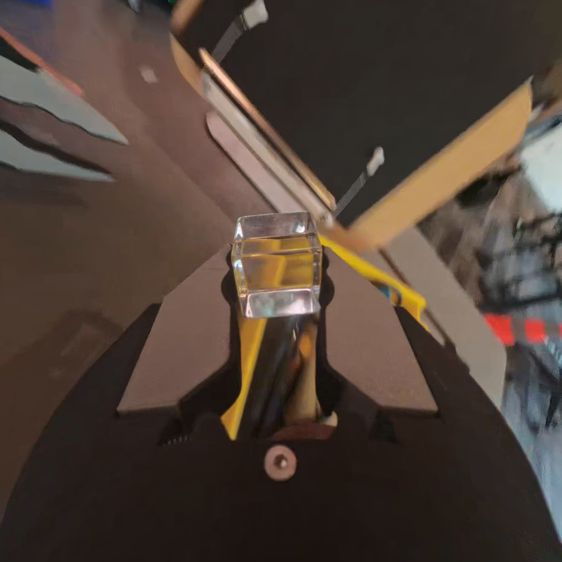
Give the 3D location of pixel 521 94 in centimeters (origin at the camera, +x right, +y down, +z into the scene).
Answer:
(23.0, -18.1, 26.2)

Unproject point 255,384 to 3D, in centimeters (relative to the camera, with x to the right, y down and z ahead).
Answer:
(-2.5, 9.6, 26.1)

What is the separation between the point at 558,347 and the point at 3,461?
4026mm

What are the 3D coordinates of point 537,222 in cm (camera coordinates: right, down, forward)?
(315.1, -73.6, 341.2)

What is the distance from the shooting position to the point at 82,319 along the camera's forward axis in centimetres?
24.2

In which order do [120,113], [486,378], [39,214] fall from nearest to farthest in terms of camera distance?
1. [39,214]
2. [120,113]
3. [486,378]

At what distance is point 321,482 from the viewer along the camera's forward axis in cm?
4.8

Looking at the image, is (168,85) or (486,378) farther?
(486,378)

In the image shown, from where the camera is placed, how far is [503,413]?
197.3cm

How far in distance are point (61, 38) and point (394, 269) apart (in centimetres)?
58.0

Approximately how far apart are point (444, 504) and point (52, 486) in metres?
0.068

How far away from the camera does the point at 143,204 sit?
303 millimetres

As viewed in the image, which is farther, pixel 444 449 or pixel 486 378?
pixel 486 378

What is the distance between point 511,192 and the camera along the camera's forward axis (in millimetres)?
4259

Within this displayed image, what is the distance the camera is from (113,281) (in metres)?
0.263

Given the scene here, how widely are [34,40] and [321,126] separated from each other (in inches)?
13.13

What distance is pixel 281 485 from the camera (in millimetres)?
48

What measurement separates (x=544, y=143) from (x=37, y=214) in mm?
6640

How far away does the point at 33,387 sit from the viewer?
0.697 ft

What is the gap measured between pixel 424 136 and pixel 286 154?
5.75 inches

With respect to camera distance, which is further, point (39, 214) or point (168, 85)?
point (168, 85)

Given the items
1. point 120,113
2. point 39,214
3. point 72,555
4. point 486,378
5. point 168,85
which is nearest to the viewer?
point 72,555

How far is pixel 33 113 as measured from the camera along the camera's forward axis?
271mm
